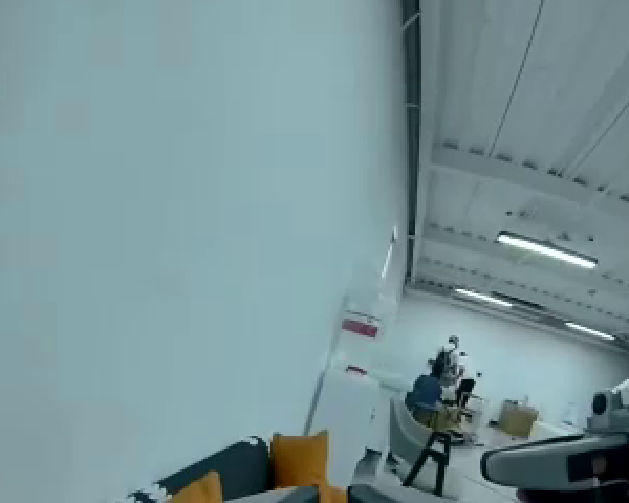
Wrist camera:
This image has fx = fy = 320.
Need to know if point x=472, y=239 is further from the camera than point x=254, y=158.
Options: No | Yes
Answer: Yes
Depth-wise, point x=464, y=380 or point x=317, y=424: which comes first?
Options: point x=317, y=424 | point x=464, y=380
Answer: point x=317, y=424
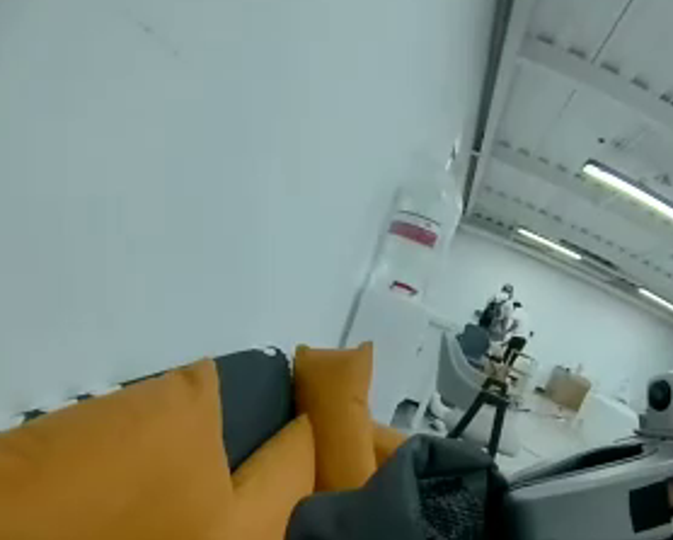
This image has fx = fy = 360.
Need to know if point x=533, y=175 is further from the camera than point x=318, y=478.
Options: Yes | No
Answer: Yes
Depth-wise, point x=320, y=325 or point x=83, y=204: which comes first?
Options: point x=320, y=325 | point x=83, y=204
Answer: point x=83, y=204
